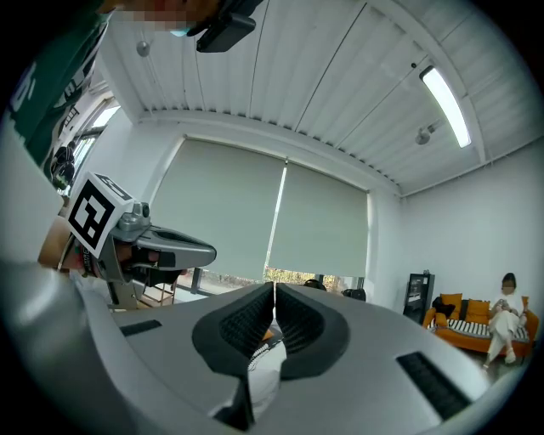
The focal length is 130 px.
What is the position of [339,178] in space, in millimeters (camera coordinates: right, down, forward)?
(1246, -730, 2257)

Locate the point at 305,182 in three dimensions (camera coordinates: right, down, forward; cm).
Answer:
(52.3, -58.0, 207.5)

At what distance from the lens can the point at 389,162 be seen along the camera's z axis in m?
1.885

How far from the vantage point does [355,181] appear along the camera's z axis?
86.79 inches

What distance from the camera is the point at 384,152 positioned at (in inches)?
68.28

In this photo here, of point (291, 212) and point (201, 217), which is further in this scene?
point (291, 212)

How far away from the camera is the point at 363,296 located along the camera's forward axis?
1.727m

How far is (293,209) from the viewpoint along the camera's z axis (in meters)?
1.913

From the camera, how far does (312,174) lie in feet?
7.045

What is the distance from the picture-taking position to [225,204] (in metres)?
1.722

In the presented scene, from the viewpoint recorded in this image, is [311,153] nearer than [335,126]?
No

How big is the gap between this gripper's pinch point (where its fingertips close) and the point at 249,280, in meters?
1.878

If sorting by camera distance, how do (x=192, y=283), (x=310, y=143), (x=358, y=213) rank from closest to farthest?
1. (x=192, y=283)
2. (x=310, y=143)
3. (x=358, y=213)

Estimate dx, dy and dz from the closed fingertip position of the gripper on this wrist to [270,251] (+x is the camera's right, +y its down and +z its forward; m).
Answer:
(-0.038, 0.415, 1.595)

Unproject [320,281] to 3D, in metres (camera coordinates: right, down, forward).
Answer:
(0.725, 1.002, 1.821)

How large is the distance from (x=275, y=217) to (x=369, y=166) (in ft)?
7.094

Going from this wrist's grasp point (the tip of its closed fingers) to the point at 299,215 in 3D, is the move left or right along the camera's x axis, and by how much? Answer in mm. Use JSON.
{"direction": "right", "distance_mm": 390}

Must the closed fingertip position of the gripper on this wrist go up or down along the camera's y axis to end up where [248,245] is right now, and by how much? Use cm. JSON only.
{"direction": "down", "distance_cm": 31.7}

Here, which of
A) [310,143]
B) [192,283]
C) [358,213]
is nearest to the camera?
[192,283]

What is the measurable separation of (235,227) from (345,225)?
1.797m

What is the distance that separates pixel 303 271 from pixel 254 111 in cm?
249.3

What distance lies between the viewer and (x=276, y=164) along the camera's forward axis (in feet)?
6.681

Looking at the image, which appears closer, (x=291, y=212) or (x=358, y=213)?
(x=291, y=212)

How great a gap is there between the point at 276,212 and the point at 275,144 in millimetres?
1122

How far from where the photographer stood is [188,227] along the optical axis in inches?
60.86

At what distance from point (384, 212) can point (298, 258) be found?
2.037m

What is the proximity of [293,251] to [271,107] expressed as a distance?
210.2 cm
